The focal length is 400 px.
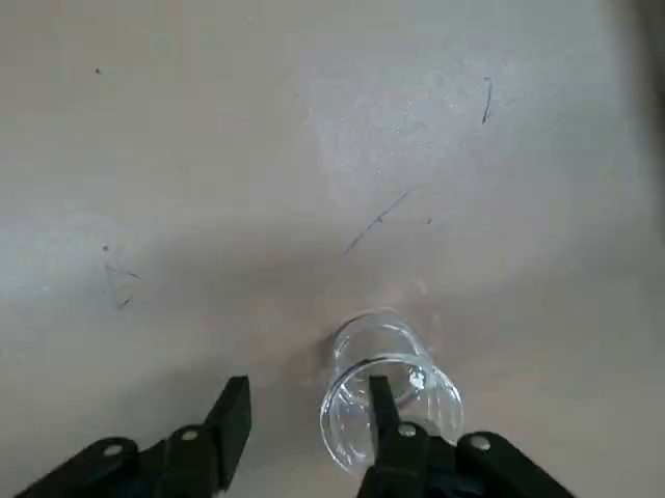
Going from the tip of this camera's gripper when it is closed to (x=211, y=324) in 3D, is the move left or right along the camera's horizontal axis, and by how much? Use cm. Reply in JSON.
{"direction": "left", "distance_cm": 5.2}

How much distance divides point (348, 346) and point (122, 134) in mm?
148

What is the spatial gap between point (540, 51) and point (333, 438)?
20.6cm

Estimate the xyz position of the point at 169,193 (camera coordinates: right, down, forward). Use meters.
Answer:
(-0.078, -0.027, 0.190)

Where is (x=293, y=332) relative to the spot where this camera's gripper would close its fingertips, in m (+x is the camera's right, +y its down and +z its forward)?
(-0.011, -0.014, 0.043)

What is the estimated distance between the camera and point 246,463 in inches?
8.18

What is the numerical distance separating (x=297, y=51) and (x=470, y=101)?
0.082 meters

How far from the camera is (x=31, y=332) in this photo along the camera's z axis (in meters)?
0.200

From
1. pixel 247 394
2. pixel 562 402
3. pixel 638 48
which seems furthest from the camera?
pixel 562 402

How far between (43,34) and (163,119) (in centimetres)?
6.5

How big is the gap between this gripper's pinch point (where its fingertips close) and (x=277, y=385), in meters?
0.052

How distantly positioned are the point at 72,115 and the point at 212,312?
0.113 metres

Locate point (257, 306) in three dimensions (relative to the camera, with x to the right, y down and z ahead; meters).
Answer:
(-0.037, 0.027, 0.197)

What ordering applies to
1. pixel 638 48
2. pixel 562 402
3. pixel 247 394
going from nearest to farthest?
pixel 247 394 < pixel 638 48 < pixel 562 402

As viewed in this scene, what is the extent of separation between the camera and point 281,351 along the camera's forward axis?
0.656 feet

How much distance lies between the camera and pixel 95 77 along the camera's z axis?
0.184 meters

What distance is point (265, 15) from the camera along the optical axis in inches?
7.07

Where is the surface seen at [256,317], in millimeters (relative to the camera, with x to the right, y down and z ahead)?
(-38, 33, 198)

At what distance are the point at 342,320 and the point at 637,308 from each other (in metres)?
0.145

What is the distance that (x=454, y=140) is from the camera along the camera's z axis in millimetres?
186

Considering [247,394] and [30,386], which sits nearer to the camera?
[247,394]

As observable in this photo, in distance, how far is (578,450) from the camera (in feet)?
0.673

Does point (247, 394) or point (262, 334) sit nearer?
point (247, 394)

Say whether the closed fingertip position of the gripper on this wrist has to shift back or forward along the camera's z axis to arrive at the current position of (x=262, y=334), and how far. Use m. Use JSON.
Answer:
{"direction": "forward", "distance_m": 0.043}

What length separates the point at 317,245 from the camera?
19.3 centimetres

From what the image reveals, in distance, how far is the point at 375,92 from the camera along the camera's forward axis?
18.4cm
